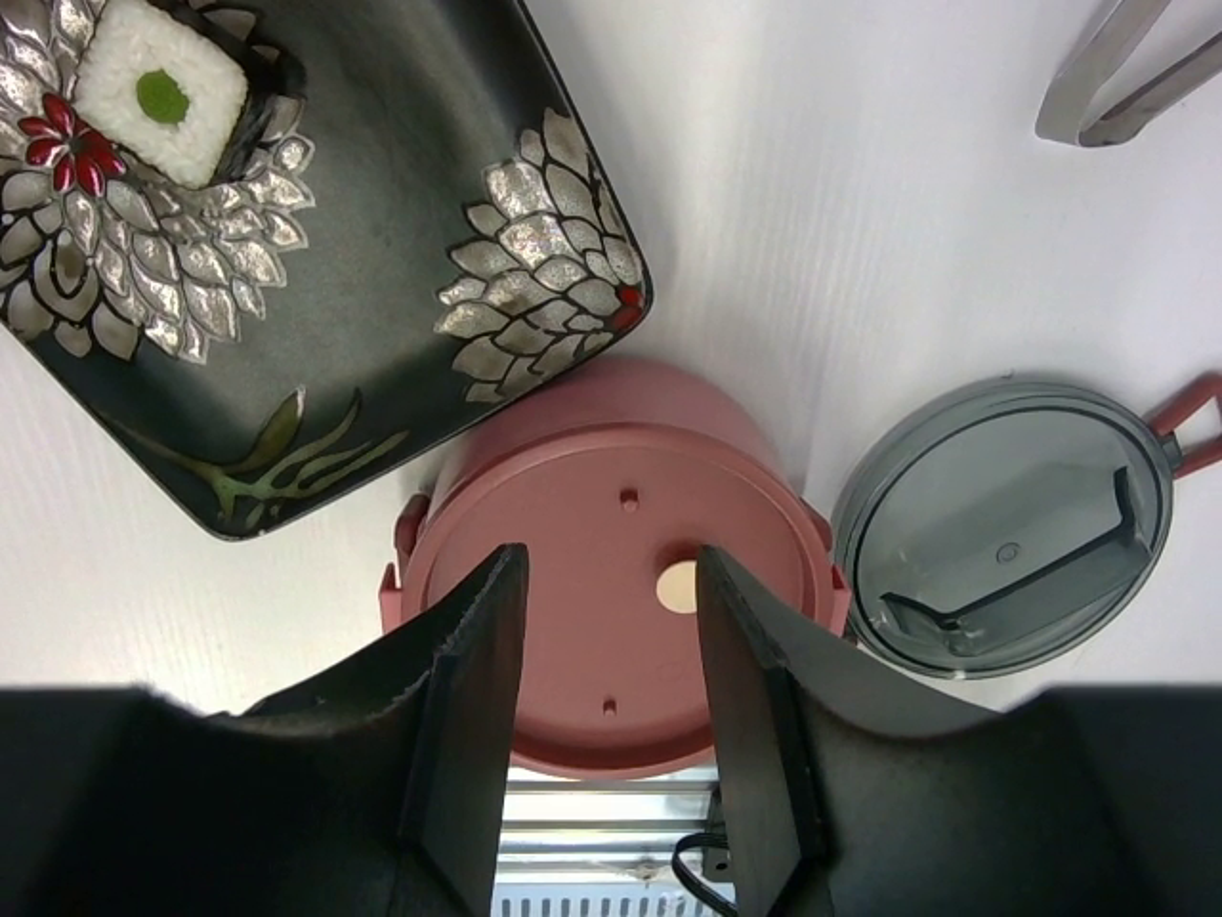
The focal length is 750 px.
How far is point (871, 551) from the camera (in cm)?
31.1
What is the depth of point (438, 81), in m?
0.229
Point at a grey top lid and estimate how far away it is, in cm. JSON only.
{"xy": [1003, 524], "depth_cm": 31.2}
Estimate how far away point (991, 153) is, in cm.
25.7
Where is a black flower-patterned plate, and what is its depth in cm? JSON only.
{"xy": [409, 249], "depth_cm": 25.2}
